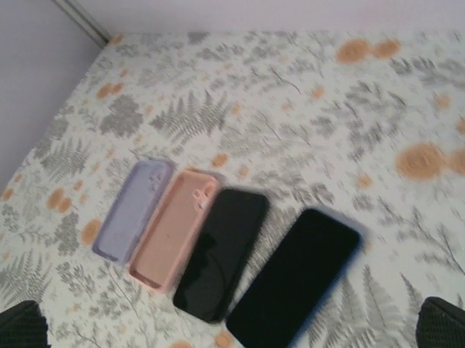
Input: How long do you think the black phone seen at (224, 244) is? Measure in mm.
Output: approx. 145 mm
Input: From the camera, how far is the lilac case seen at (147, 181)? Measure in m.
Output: approx. 0.539 m
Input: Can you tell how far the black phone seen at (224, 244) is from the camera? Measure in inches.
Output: approx. 16.1 in
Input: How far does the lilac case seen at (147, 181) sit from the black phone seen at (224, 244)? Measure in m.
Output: approx. 0.186 m
